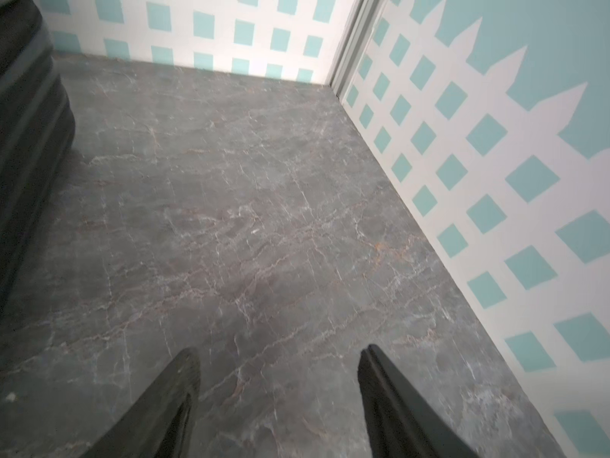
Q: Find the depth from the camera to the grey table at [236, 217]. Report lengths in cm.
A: That's 24 cm.
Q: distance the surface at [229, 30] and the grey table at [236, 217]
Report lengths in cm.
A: Around 31 cm, point to point.
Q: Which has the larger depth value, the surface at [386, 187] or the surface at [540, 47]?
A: Probably the surface at [386, 187].
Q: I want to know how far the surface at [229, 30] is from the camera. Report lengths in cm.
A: Close to 38 cm.
